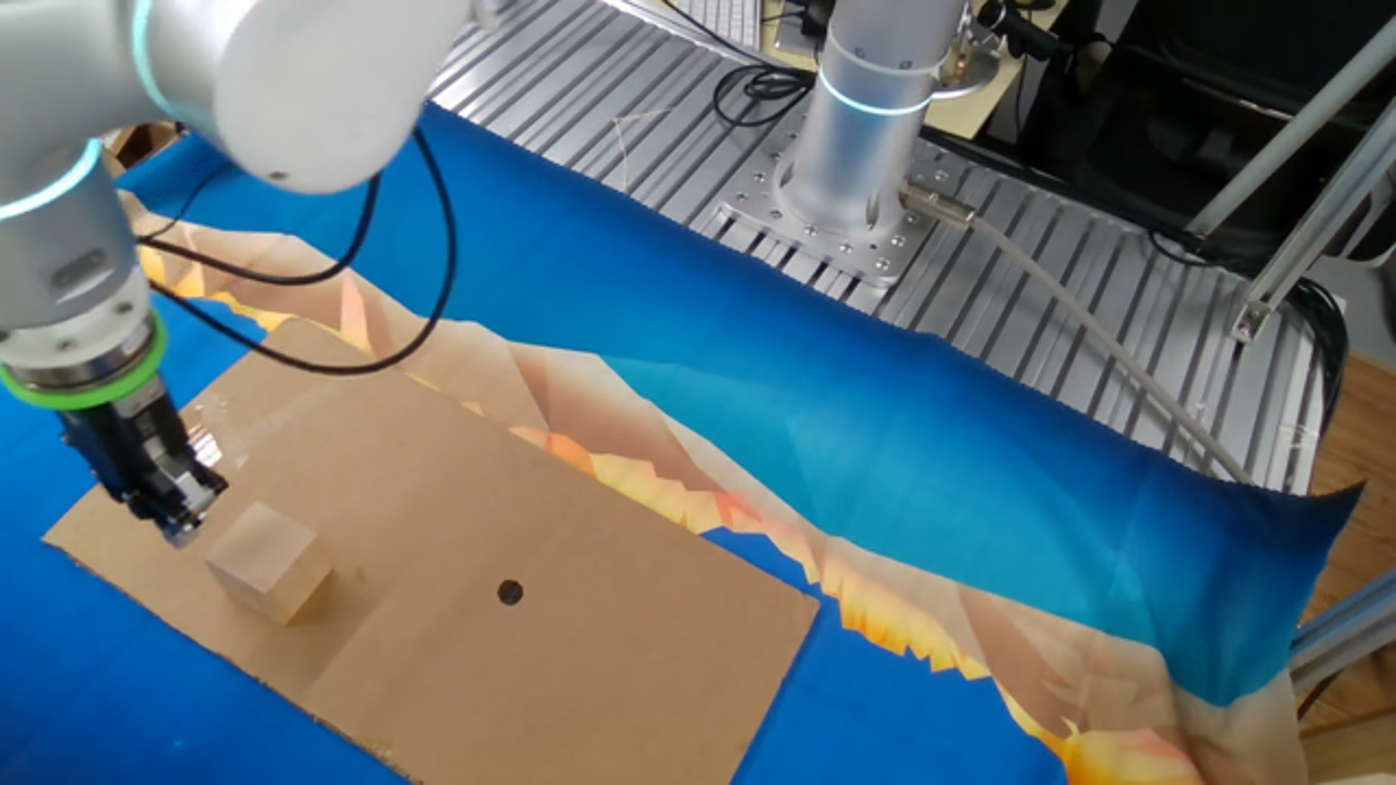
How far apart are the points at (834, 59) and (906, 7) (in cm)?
10.4
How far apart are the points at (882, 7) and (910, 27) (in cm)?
3.3
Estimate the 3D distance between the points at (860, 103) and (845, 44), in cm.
6.1
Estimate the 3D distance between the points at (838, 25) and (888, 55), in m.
0.064
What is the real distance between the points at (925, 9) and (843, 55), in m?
0.099
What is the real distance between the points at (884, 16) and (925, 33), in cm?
4.4
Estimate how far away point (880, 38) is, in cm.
95.6
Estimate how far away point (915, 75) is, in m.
0.985
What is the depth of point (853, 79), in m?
1.001
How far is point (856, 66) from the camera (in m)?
0.990
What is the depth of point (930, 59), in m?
0.977
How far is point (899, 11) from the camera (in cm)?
93.0
